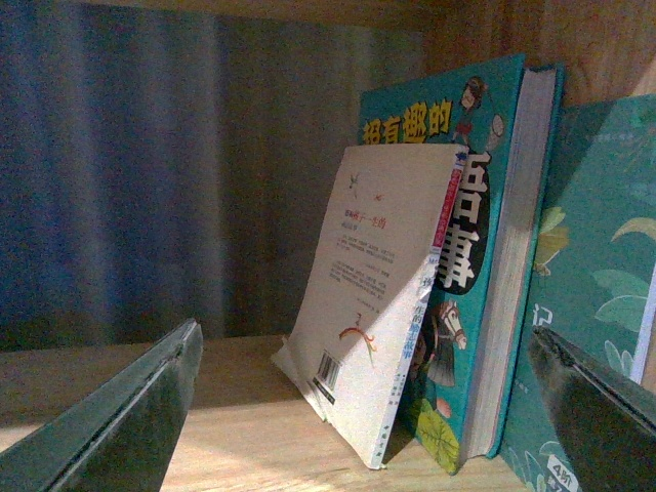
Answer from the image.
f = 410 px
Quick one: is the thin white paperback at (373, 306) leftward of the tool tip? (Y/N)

N

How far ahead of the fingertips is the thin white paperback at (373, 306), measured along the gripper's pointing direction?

150 mm

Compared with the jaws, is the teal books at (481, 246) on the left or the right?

right

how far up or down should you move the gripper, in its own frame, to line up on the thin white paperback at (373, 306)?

106 mm down

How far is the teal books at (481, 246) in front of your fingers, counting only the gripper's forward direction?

127 mm

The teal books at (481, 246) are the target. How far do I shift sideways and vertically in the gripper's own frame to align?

80 mm right; 45 mm down

